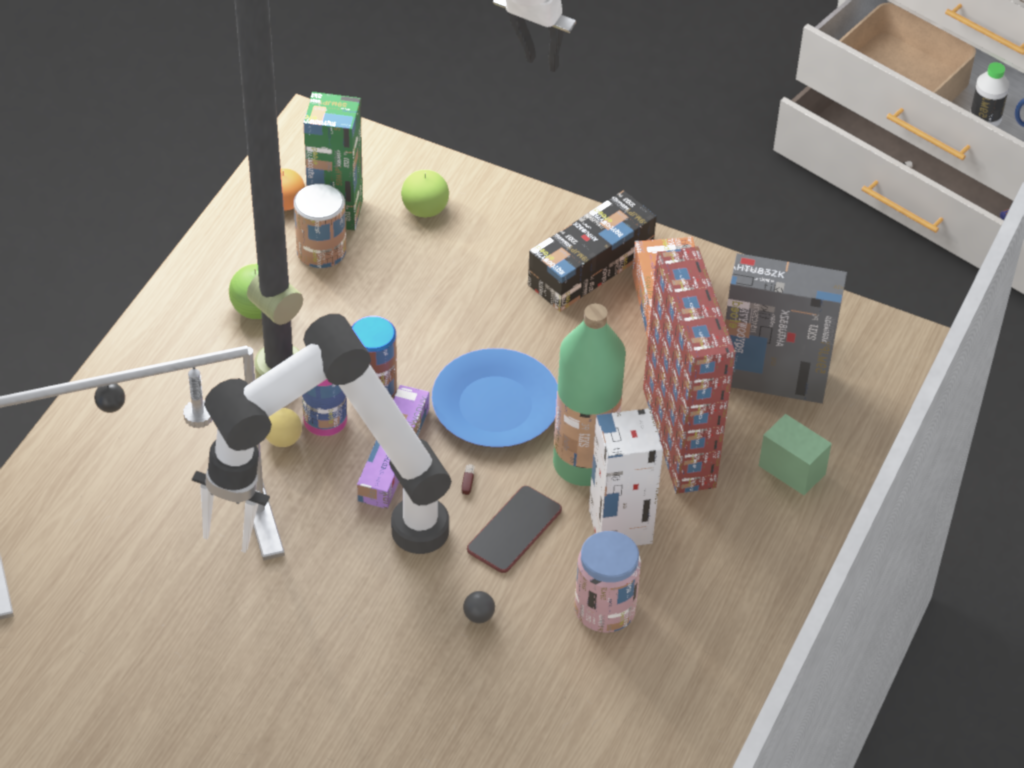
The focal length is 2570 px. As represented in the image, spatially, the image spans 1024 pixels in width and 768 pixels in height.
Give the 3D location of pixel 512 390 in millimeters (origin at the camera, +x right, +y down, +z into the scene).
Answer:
(1, 9, 3658)

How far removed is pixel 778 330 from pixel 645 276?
24.7 cm

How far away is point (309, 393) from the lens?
353.8 centimetres

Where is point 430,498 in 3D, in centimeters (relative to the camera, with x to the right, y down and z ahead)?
(-10.8, 15.1, 338.9)

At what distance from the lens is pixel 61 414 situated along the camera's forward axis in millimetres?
3612

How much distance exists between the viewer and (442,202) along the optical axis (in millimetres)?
3847

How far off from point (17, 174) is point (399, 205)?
120.5cm

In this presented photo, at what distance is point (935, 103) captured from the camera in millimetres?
4592

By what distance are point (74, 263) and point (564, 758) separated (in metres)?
1.798

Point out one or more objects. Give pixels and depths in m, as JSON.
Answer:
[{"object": "ball", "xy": [110, 398], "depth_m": 3.218}, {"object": "block", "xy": [794, 454], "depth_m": 3.512}]

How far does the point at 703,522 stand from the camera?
351.8cm

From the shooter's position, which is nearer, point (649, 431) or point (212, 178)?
point (649, 431)

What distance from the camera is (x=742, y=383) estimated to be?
366.5 cm

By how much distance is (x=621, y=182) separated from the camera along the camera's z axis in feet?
15.921

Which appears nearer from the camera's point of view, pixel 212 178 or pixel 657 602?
pixel 657 602

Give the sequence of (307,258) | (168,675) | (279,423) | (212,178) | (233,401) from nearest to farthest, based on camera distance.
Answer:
(233,401), (168,675), (279,423), (307,258), (212,178)

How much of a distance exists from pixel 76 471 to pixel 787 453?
0.981 meters

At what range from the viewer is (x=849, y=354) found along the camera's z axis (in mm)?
3724
